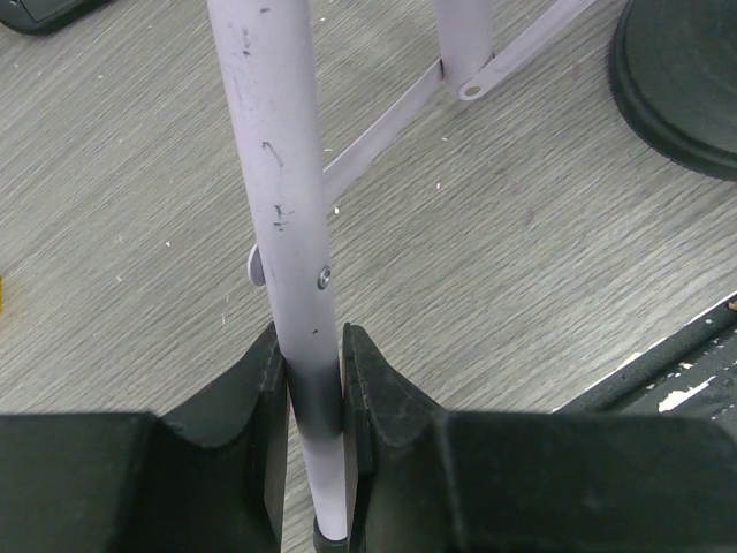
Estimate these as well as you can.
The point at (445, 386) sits 21.5cm from the camera.
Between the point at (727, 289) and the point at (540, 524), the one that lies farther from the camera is the point at (727, 289).
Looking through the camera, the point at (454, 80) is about 23.1cm away.
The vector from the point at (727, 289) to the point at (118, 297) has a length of 28.0cm.
